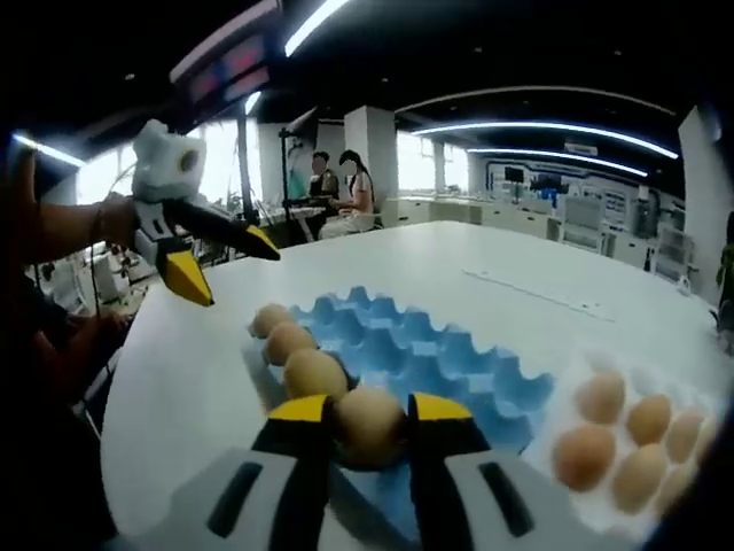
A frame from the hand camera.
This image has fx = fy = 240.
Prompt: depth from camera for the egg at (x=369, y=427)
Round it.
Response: approximately 9 centimeters

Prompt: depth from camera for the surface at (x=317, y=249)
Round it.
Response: approximately 62 centimeters

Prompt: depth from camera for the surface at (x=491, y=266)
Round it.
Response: approximately 45 centimeters

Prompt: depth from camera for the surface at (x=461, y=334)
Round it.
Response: approximately 19 centimeters

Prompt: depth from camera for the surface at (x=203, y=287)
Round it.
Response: approximately 13 centimeters

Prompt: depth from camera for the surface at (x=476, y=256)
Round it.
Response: approximately 52 centimeters

